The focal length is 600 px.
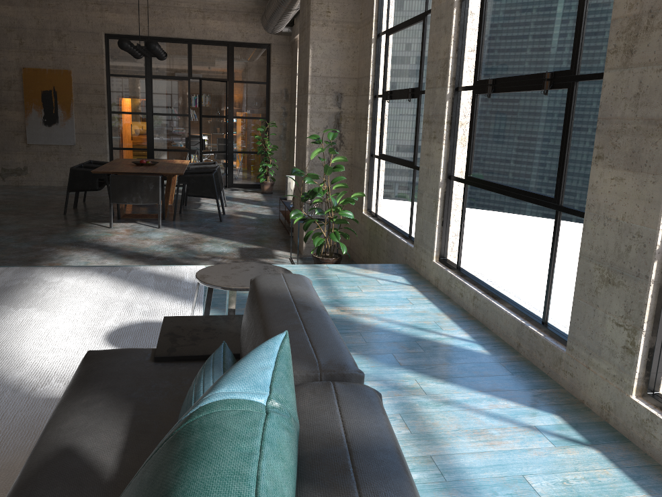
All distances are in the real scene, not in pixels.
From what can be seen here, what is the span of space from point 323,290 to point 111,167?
6.19 meters

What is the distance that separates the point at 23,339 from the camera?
10.2ft

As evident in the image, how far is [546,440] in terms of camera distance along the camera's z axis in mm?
2348

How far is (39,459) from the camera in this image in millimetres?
1462

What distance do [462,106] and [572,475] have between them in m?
2.71

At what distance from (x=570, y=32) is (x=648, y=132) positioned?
0.87 m

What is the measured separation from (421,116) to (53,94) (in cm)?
973

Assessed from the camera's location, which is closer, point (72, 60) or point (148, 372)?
point (148, 372)

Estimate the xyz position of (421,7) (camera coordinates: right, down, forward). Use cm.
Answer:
(75, -201, 499)

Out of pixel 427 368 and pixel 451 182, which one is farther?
pixel 451 182

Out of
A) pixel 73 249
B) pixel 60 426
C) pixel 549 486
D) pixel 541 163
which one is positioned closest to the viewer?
pixel 60 426

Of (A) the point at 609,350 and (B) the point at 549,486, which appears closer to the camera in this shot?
(B) the point at 549,486

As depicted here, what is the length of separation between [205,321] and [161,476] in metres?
1.61

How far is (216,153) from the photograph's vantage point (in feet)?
42.4

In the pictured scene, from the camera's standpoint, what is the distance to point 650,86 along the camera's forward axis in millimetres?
2266

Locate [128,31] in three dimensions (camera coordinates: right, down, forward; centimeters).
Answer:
(-412, -440, 1209)

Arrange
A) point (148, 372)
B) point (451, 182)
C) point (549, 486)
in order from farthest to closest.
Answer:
point (451, 182), point (549, 486), point (148, 372)

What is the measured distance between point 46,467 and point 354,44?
20.3 feet

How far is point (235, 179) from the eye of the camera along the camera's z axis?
1338 centimetres

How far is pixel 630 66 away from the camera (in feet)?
7.80

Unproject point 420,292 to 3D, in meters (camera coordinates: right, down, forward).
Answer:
(0.64, 0.32, 4.28)

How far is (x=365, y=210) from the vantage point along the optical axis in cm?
667

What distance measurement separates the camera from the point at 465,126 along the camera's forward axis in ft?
13.5
